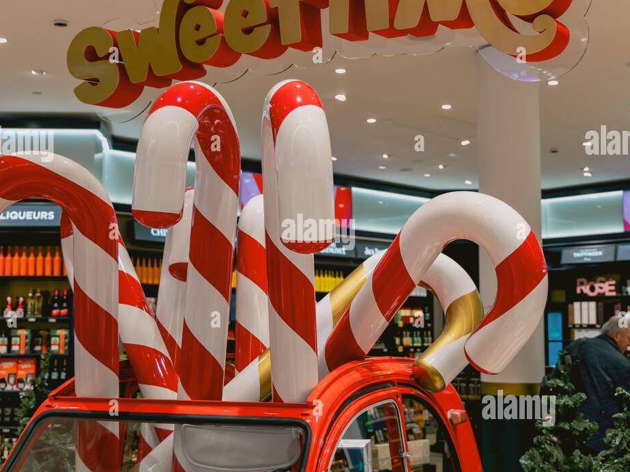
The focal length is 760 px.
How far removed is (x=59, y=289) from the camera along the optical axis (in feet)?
27.2

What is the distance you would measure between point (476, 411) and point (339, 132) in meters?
3.54

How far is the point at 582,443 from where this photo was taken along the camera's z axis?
340cm

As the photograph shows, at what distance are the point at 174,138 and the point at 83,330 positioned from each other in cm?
77

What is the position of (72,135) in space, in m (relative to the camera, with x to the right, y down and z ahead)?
(-2.63, -1.09, 8.28)

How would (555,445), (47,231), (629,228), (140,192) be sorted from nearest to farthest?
(140,192) < (555,445) < (47,231) < (629,228)

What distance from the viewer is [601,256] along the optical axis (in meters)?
11.4

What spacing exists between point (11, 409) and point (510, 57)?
7.07 metres

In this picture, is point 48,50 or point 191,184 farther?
point 191,184

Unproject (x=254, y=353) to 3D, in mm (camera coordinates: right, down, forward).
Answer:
(-220, 427, 2731)

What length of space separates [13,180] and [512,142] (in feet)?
14.6

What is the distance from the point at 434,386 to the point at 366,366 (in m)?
0.30

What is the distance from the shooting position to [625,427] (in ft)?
10.9

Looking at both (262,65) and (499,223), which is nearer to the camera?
(499,223)

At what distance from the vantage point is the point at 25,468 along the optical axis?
218cm

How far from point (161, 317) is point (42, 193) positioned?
62 cm

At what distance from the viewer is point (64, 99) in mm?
7681

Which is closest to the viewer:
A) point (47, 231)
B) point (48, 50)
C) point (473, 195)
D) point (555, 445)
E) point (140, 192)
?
point (140, 192)

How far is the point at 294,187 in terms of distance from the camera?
1912mm

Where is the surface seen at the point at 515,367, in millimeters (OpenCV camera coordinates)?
(1562, 1028, 5858)

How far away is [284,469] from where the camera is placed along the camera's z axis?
1.87 metres

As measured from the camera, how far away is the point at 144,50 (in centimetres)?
289

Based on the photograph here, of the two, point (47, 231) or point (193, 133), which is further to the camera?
point (47, 231)
